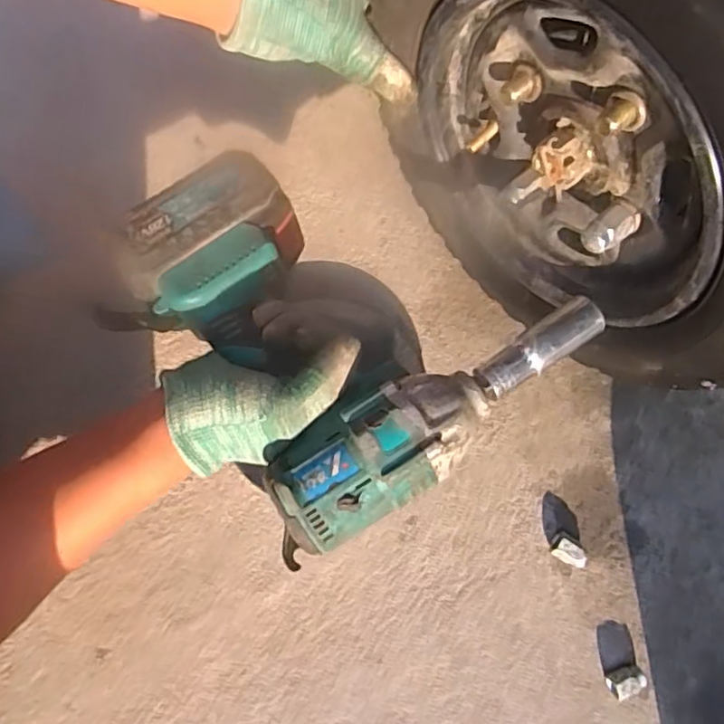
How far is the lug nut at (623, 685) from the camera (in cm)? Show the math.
Edge pixels: (609, 690), (644, 674)
Real size: about 3.2 cm
Apparent size = sqrt((644 - 609)^2 + (690 - 674)^2) = 38 px
Focal length: about 620 px
Depth = focal length * real size / apparent size = 620 * 3.2 / 38 = 52.2 cm
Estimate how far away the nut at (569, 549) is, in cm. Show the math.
Edge pixels: (551, 541), (587, 561)
Real size: about 3.5 cm
Apparent size = sqrt((587 - 551)^2 + (561 - 541)^2) = 41 px
Depth = focal length * real size / apparent size = 620 * 3.5 / 41 = 52.9 cm
